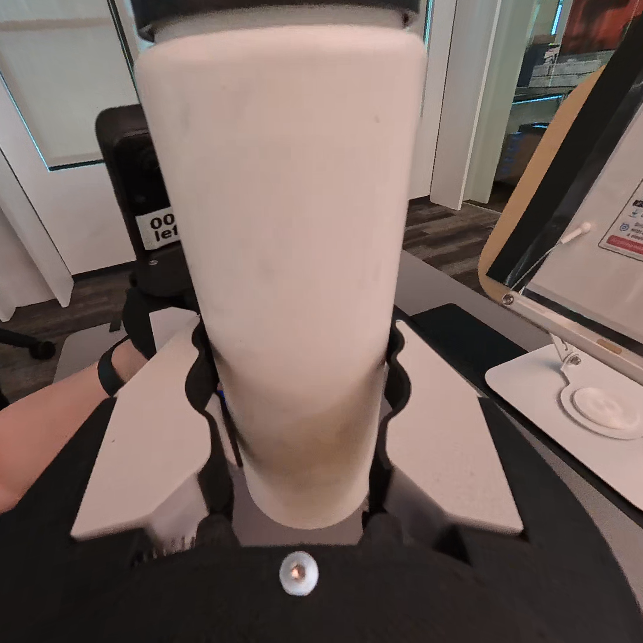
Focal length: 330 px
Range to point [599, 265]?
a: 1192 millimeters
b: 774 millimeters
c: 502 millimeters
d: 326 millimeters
d: 326 millimeters
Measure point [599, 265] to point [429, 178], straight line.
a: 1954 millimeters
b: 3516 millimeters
b: 3516 millimeters
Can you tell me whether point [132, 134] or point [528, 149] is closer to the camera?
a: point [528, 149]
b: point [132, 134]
b: point [132, 134]
